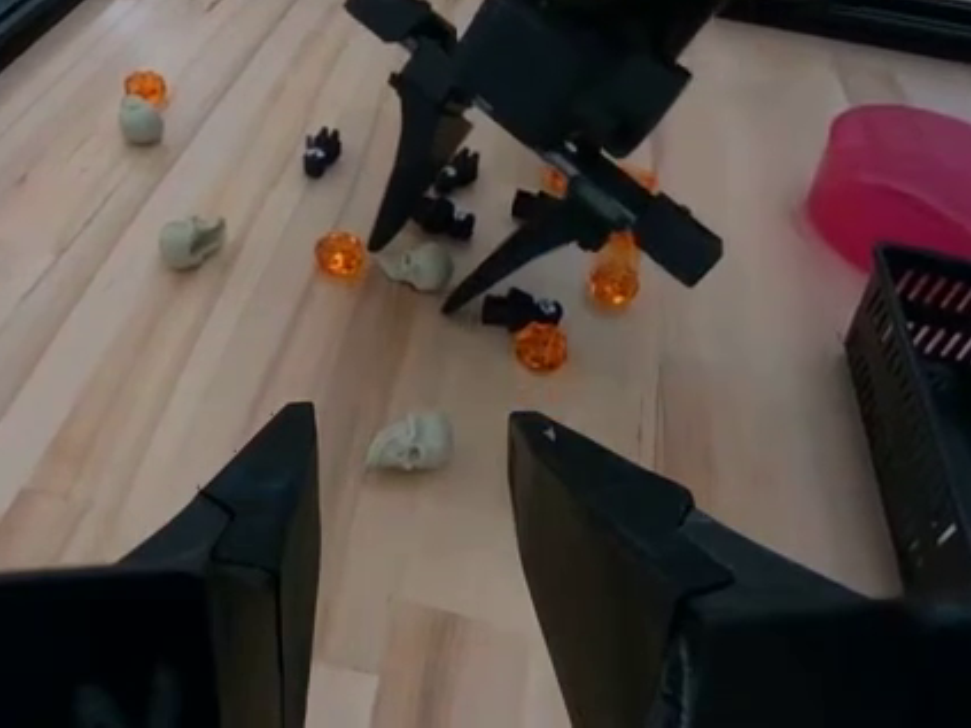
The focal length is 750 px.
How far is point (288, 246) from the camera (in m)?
0.35
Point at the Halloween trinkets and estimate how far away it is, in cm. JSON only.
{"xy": [412, 446], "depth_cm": 27.5}
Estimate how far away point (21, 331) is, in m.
0.31
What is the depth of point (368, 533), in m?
0.26
